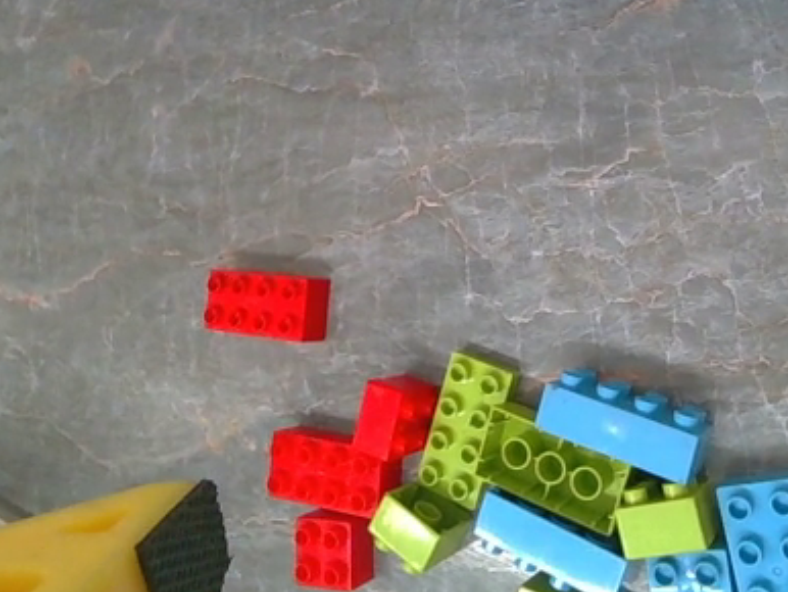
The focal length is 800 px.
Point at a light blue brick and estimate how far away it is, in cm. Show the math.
Position in the image: (517, 529)
Edges: (478, 515), (620, 586)
Span in the image = sqrt((620 - 478)**2 + (586 - 515)**2) = 159 px
Physical span ~ 6.3 cm
Depth = focal length * physical span / span in the image = 800 * 6.3 / 159 = 31.7 cm
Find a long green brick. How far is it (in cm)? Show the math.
Position in the image: (568, 478)
Edges: (537, 503), (565, 442)
Span in the image = sqrt((565 - 537)**2 + (503 - 442)**2) = 67 px
Physical span ~ 2.9 cm
Depth = focal length * physical span / span in the image = 800 * 2.9 / 67 = 34.6 cm
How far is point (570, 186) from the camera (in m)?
0.36
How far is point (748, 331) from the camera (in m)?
0.32
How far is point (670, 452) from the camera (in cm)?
29.8
